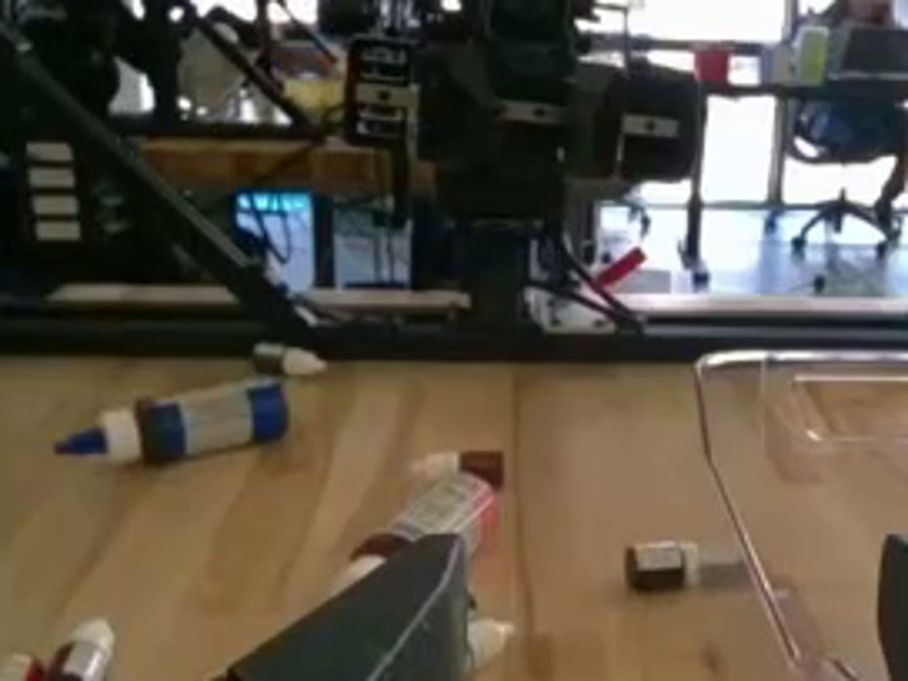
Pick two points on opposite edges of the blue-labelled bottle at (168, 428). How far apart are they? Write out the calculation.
Physical size ≈ 12.2 cm
Edge pixels: (59, 451), (284, 404)
Size in pixels = √((284 - 59)² + (451 - 404)²) = 230 px
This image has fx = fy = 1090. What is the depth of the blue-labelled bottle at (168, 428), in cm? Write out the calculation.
Depth = focal length · physical size / size in pixels = 1090 · 12.2 / 230 = 57.8 cm
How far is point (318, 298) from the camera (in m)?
0.79
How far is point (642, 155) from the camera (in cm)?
58.4
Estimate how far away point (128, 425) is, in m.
0.58
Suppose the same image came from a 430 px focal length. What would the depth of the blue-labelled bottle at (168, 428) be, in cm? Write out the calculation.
Depth = focal length · physical size / size in pixels = 430 · 12.2 / 230 = 22.8 cm
